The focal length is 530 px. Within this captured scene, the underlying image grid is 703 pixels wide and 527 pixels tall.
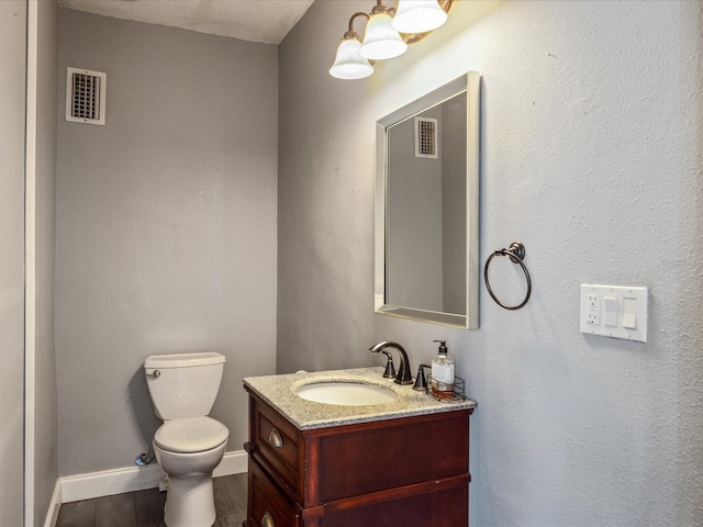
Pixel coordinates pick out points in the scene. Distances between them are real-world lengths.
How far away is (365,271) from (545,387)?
1.02 meters

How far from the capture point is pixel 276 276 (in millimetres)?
3223

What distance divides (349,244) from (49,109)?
58.8 inches

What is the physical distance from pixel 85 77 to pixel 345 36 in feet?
5.48

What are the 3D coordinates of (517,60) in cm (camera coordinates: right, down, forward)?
(42, -52, 136)

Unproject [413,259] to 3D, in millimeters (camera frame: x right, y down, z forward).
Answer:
(213, -13, 1833)

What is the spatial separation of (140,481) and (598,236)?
2.72 meters

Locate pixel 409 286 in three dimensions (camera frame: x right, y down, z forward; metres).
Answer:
(0.20, 0.08, 1.85)

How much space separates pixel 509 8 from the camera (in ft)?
4.54

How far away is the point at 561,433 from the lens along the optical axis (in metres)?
1.21

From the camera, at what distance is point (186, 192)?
3014 millimetres

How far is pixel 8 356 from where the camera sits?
151 centimetres

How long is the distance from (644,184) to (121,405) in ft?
8.99

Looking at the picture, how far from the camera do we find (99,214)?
2.83 meters

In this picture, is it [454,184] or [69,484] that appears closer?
[454,184]

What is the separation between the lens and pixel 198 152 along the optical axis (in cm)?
304

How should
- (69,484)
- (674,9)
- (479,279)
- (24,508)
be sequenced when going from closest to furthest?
(674,9)
(479,279)
(24,508)
(69,484)

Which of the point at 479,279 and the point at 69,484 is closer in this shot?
the point at 479,279

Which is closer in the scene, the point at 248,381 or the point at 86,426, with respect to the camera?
the point at 248,381

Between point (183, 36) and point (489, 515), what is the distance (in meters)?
2.84

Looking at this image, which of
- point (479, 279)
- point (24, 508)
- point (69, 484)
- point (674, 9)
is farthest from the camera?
point (69, 484)

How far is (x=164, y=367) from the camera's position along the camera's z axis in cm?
271

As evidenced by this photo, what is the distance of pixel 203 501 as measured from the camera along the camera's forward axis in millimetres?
2465
